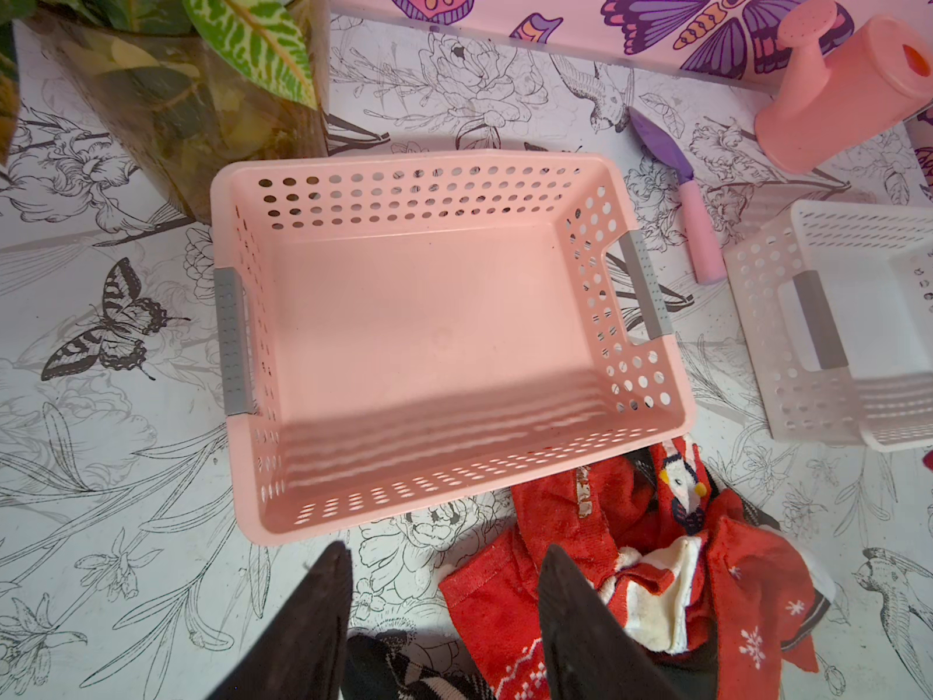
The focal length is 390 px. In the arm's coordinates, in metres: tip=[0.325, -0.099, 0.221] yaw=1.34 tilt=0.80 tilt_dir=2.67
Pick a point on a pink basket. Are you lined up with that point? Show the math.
Pink basket: at (433, 366)
Going straight down, the gripper lands at: (391, 515)
Gap right in the picture ≈ 0.038 m
Gap up in the picture ≈ 0.099 m
Picture right, in the arm's axes = (cos(yaw), sin(yaw)) = (cos(1.34), sin(1.34)) = (0.229, 0.973)
Picture up, in the arm's axes = (-sin(yaw), cos(yaw)) = (-0.973, 0.229)
Move = gap right × picture right + gap up × picture up = 0.038 × (0.229, 0.973) + 0.099 × (-0.973, 0.229) = (-0.088, 0.060) m
Target = tip + move = (0.325, -0.099) + (-0.088, 0.060) = (0.237, -0.039) m
Length of the move = √((-0.088)² + 0.060²) = 0.107 m
Lined up (within 0.02 m)? 0.107 ≥ 0.02, so no
